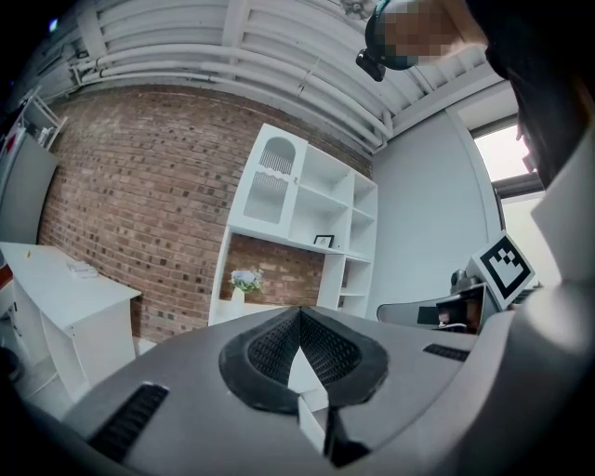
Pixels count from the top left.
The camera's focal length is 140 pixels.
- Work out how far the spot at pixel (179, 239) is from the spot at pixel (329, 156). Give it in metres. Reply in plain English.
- Going straight from the spot at pixel (179, 239) to the spot at pixel (329, 156) covers 1.126 m.
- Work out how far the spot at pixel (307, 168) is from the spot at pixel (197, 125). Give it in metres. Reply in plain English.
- Going straight from the spot at pixel (307, 168) to the spot at pixel (197, 125) covers 0.959 m.
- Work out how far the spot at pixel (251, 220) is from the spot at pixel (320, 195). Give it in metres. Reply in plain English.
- Going straight from the spot at pixel (251, 220) to the spot at pixel (320, 195) covers 0.446 m.
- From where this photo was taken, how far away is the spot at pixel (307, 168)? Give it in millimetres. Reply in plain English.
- The distance from the camera to the spot at pixel (307, 168) is 1042 mm.
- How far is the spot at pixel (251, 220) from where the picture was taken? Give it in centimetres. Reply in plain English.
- In camera coordinates, the spot at pixel (251, 220) has a depth of 63.0 cm.
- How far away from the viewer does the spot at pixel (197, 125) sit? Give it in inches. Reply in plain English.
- The spot at pixel (197, 125) sits 31.2 in from the camera.
